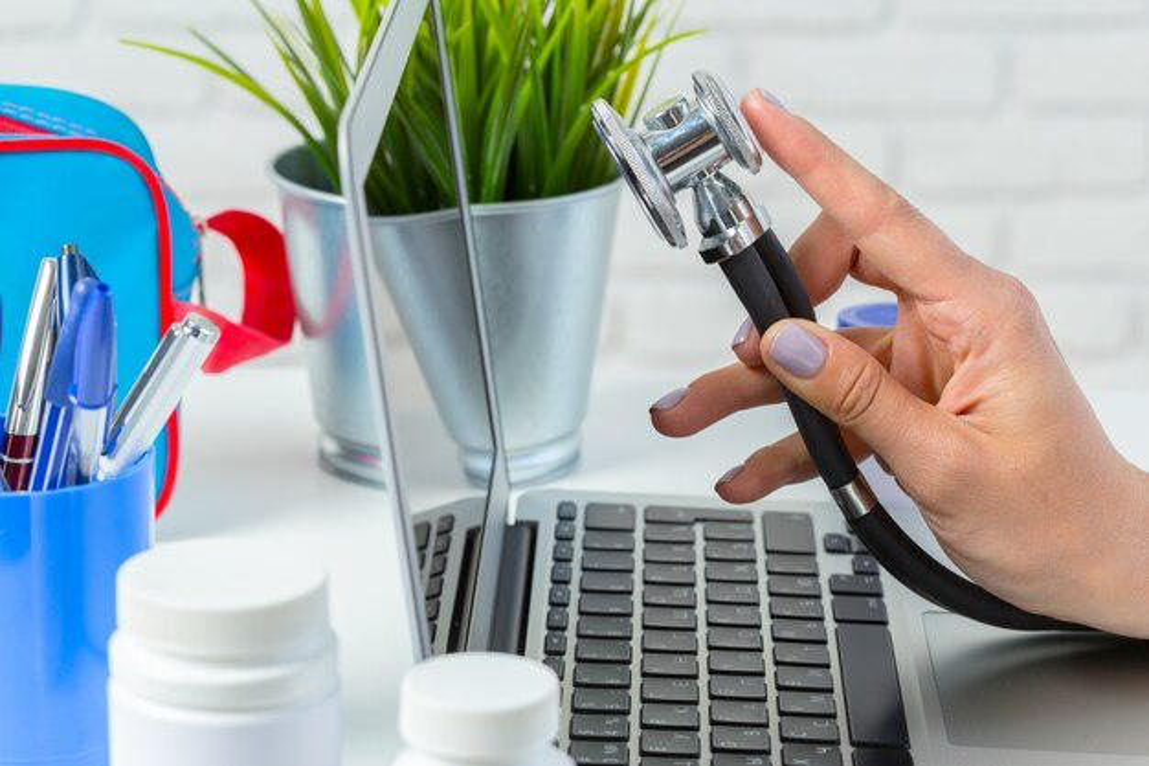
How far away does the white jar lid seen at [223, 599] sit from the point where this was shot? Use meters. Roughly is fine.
Approximately 0.65 m

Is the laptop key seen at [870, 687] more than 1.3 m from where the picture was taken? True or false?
False

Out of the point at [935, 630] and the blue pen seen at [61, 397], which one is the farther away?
The point at [935, 630]

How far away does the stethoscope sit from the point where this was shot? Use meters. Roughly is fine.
Approximately 0.86 m

